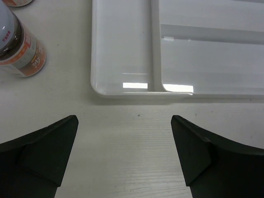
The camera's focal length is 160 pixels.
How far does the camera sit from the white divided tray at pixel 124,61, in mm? Approximately 250 mm.
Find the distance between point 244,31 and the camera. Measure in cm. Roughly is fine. Approximately 27 cm.
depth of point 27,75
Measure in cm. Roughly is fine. Approximately 22 cm.
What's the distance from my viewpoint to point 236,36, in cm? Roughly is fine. Approximately 27 cm.
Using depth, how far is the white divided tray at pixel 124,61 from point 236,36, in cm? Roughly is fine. Approximately 20 cm.
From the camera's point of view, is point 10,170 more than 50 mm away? Yep.
